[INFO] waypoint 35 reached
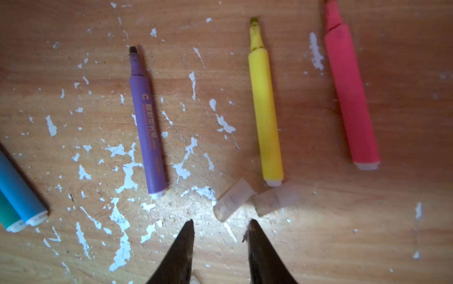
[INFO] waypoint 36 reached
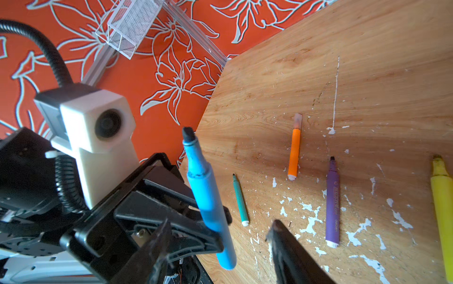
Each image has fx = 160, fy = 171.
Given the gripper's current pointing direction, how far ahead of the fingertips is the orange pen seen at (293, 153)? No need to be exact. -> Approx. 20 cm
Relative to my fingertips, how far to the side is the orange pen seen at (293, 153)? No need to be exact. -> Right 15 cm
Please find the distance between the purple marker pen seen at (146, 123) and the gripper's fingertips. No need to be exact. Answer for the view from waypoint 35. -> Approx. 9 cm
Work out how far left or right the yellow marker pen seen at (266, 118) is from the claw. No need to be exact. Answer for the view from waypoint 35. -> Right 4 cm
